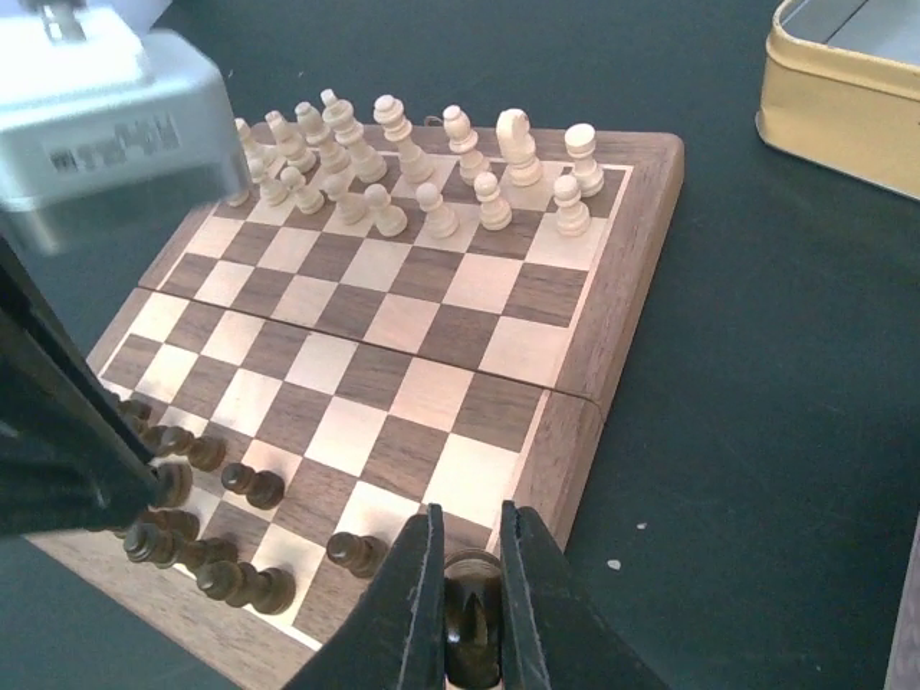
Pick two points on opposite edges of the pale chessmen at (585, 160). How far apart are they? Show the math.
True span: about 3.3 cm
Endpoints: (576, 124), (594, 194)
Span in the image = sqrt((594 - 576)^2 + (194 - 124)^2) = 72 px
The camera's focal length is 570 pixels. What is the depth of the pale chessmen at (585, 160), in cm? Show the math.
Distance = focal length * true span / span in the image = 570 * 3.3 / 72 = 26.1 cm
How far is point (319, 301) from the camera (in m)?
0.287
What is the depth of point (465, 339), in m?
0.247
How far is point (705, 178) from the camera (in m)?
0.279
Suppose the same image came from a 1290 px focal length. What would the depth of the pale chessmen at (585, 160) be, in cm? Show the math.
Distance = focal length * true span / span in the image = 1290 * 3.3 / 72 = 59.1 cm
